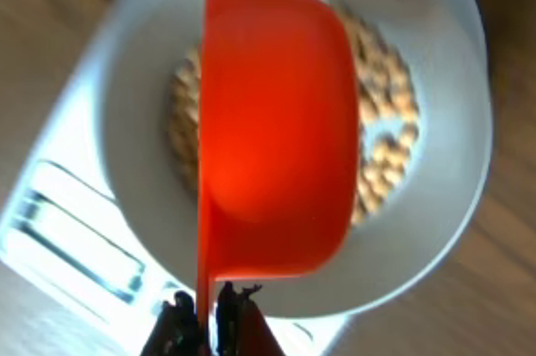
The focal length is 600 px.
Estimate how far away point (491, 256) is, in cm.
25.0
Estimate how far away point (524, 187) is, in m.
0.24
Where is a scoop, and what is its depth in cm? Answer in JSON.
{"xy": [280, 123], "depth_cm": 10.4}
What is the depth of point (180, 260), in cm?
20.1
